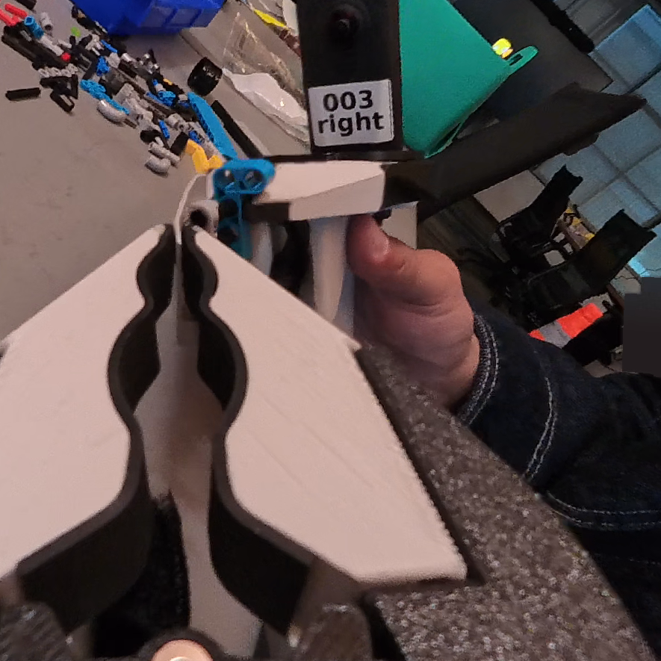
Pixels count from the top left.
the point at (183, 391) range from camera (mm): 268
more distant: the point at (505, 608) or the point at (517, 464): point at (517, 464)
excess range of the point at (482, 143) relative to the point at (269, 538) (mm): 1197
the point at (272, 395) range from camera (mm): 88
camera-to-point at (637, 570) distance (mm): 357
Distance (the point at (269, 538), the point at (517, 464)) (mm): 310
